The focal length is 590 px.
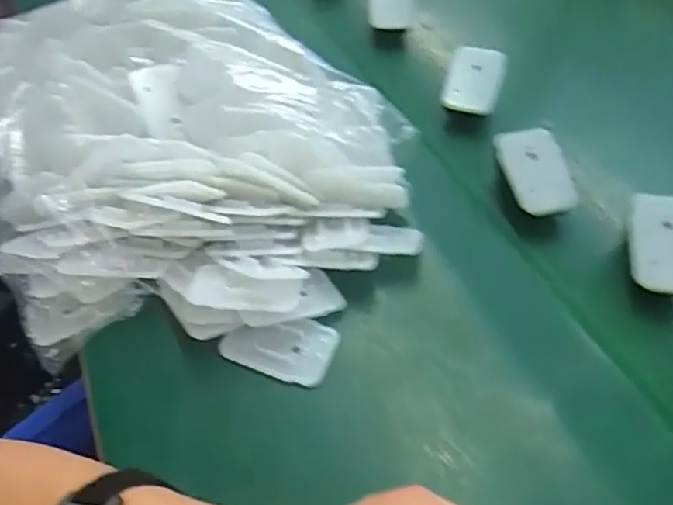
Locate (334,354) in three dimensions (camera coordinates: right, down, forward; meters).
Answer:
(-0.001, 0.065, 0.373)

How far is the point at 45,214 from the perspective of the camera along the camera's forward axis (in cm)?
39.6

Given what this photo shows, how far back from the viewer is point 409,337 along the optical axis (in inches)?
14.86

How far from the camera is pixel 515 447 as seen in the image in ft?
1.065

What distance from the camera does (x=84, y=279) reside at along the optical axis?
0.381 m

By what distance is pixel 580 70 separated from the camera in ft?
4.272

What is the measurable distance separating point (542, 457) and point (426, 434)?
6.3 centimetres

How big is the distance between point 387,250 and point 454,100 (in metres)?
0.161

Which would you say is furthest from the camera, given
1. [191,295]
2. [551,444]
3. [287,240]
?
[287,240]

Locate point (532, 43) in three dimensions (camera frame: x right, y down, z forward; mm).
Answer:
(423, -451, 1290)

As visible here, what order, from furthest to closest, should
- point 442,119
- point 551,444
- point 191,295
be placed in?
point 442,119
point 191,295
point 551,444

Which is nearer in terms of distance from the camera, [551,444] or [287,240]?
[551,444]

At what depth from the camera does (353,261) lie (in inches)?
15.47

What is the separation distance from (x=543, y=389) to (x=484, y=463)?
55 millimetres

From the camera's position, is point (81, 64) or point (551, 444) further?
point (81, 64)

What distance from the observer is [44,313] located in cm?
38.8

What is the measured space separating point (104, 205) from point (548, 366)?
11.85 inches

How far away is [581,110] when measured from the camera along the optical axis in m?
1.377

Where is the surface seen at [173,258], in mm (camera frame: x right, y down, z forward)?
(-111, 4, 402)

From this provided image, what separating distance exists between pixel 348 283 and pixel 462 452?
12.8 cm

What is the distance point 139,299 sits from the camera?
0.390 m

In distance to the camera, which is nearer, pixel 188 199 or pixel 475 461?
pixel 475 461

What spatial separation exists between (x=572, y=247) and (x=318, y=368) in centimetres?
20.5
